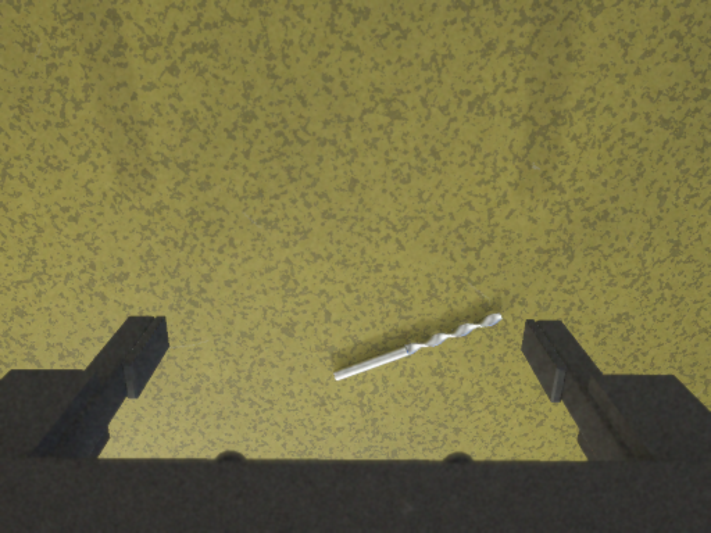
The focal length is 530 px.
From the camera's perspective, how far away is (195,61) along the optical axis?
13.4cm

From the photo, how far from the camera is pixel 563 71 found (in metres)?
0.14

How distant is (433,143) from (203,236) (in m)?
0.07

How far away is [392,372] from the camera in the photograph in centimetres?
17.1

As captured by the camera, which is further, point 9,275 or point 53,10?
point 9,275

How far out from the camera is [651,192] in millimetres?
149

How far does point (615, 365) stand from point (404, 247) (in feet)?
0.26

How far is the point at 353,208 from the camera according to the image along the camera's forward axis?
0.491 ft

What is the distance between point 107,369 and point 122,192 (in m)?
0.05

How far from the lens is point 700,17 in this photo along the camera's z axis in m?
0.13

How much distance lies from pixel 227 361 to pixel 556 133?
0.12 m

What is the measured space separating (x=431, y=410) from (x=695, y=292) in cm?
8.8

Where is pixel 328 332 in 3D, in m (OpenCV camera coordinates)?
(-0.008, 0.020, 0.165)

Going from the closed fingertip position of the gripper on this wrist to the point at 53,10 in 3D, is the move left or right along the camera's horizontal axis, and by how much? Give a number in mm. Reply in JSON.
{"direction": "left", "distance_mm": 71}

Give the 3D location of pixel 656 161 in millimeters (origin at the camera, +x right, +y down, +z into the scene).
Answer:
(82, -29, 146)

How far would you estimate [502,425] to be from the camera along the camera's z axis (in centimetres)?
17.9

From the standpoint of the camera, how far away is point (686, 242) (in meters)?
0.15

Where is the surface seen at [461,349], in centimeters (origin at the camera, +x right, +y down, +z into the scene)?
(3.3, 2.6, 16.8)

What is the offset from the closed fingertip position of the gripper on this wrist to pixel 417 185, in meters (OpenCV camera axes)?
(0.020, -0.040, 0.002)

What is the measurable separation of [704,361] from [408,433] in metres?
0.10

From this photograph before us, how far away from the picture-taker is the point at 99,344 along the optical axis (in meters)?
0.17

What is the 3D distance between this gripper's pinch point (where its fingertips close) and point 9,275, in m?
0.10
